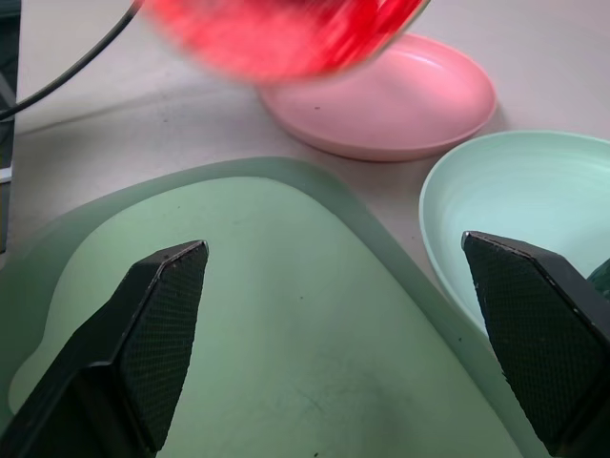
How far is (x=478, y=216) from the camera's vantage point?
22.7cm

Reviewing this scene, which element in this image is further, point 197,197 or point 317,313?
point 197,197

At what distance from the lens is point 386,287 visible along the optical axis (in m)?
0.195

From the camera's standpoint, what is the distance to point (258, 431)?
0.497ft

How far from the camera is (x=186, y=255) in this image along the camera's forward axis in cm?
8.7

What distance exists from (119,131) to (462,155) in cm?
25.5

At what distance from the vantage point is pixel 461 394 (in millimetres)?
160

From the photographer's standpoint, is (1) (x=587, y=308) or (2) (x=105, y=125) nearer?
(1) (x=587, y=308)

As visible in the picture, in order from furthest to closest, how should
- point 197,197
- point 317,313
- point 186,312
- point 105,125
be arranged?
1. point 105,125
2. point 197,197
3. point 317,313
4. point 186,312

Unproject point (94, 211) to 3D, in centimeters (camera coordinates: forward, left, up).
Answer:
(23.0, 12.6, 1.0)

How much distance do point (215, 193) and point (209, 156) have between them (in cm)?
4.6

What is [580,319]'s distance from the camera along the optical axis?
60 millimetres

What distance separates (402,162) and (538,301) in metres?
0.203

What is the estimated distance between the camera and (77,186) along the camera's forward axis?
25.0 cm

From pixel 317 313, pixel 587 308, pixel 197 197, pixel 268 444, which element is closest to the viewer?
pixel 587 308

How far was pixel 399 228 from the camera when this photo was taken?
22.1 cm

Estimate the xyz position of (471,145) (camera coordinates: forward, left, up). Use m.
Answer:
(0.250, -0.115, 0.055)

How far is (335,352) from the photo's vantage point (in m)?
0.173

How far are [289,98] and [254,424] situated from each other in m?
0.252

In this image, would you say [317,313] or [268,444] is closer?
[268,444]

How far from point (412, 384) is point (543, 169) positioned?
0.600 feet

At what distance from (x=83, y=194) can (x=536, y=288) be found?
0.845ft

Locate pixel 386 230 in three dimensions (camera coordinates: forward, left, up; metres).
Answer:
(0.221, -0.051, -0.001)
